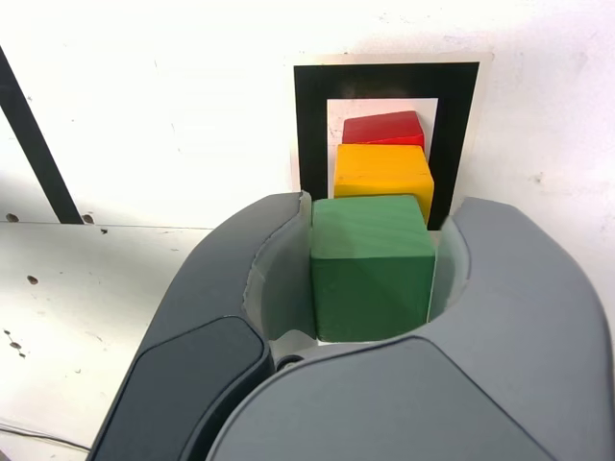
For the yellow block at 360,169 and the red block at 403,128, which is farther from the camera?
The red block
